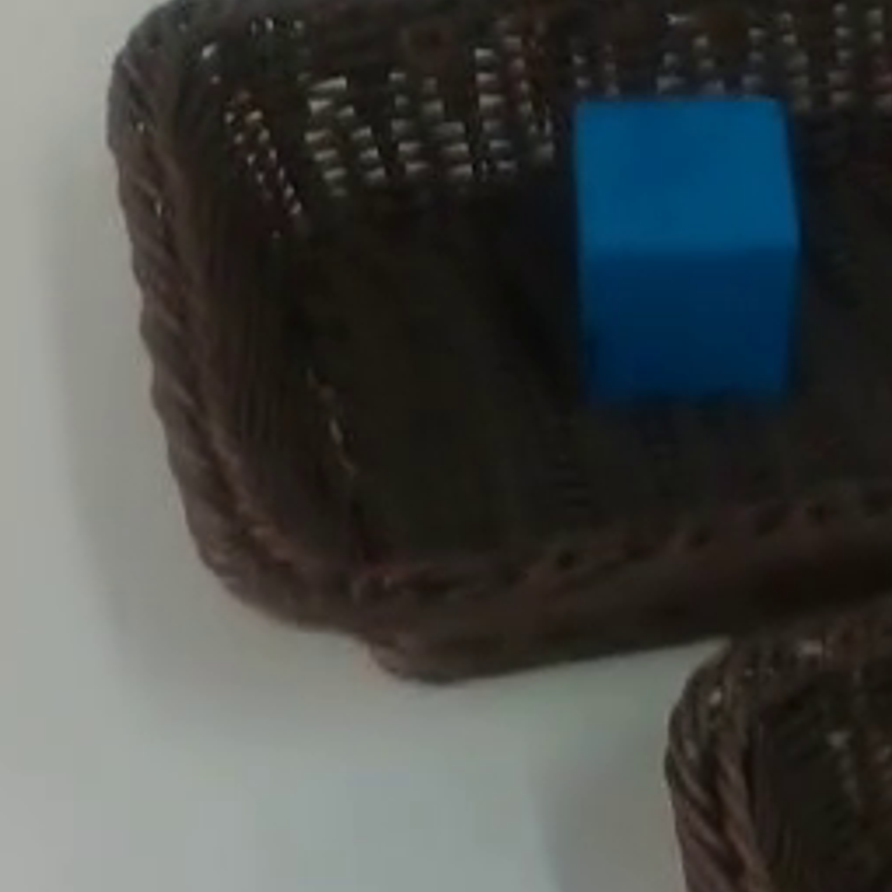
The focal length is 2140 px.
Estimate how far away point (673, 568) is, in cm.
43.2
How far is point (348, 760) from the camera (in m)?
0.485
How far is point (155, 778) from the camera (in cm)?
48.0
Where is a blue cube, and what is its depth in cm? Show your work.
Position in the image: (687, 243)
Edges: (684, 101), (692, 402)
Span in pixels = √((692 − 684)² + (402 − 101)²) = 301 px
True span ≈ 6.9 cm
Depth = focal length × true span / span in pixels = 2140 × 6.9 / 301 = 49.1 cm
